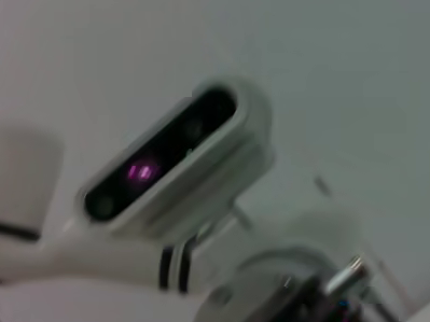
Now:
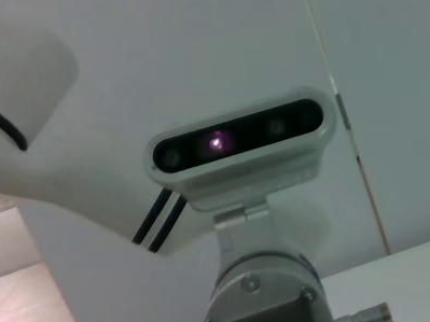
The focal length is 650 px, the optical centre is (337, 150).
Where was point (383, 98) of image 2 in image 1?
[358, 168]
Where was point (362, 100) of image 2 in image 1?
[340, 176]
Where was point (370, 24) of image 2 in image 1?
[324, 105]
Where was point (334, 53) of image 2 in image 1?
[300, 141]
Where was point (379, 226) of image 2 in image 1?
[396, 292]
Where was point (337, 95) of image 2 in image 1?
[315, 178]
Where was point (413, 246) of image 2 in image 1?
out of view
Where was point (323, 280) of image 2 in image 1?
out of view
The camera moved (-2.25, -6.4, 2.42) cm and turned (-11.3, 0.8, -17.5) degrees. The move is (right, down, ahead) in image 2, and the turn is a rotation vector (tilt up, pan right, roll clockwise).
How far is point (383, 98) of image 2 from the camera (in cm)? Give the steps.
Match in image 1: (358, 168)
Lens distortion: small
Corrected for the turn = (358, 168) rotated by (11.3, -0.8, 17.5) degrees = (362, 45)
Parallax in y = 45 - 98 = -53 px
Pixels from centre = 45 - 150 = -105 px
Depth = (focal length * move down - pixels from centre * move ahead) / parallax = (650 * (-6.4) - (-105) * 2.42) / (-53) = (-4160 - (-254.1)) / (-53) = -3905.9 / (-53) = 73.7 cm
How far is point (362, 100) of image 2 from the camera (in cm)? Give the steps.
Match in image 1: (340, 176)
Lens distortion: small
Corrected for the turn = (340, 176) rotated by (11.3, -0.8, 17.5) degrees = (343, 47)
Parallax in y = 47 - 100 = -53 px
Pixels from centre = 47 - 150 = -103 px
Depth = (focal length * move down - pixels from centre * move ahead) / parallax = (650 * (-6.4) - (-103) * 2.42) / (-53) = (-4160 - (-249.26)) / (-53) = -3910.74 / (-53) = 73.8 cm
